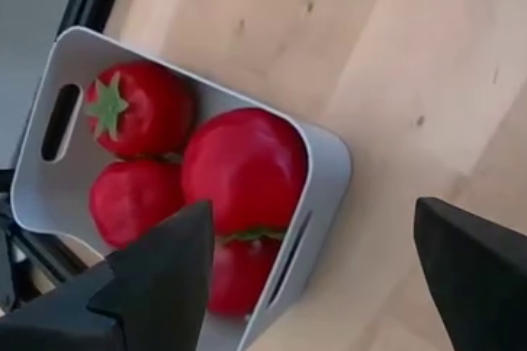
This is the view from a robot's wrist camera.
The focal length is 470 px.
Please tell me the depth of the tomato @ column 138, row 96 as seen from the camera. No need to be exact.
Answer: About 29 centimeters
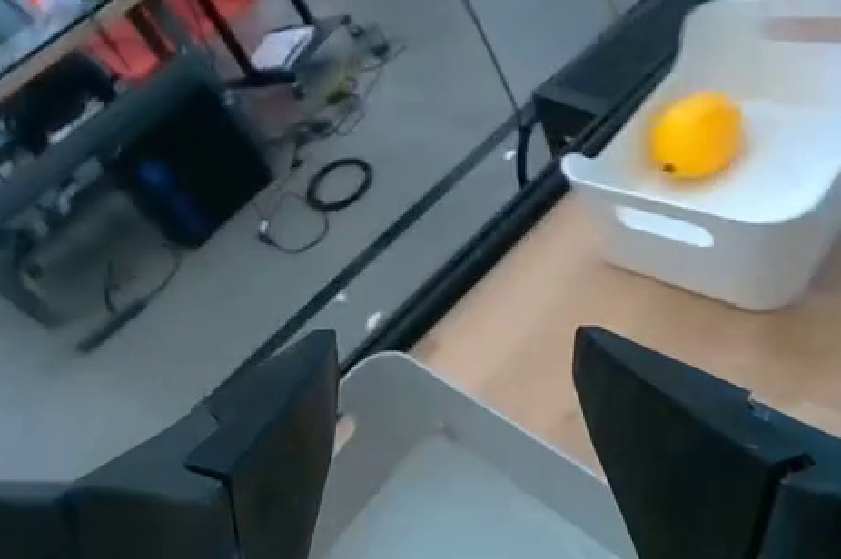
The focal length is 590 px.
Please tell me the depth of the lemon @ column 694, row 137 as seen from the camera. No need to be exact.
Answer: About 39 centimeters
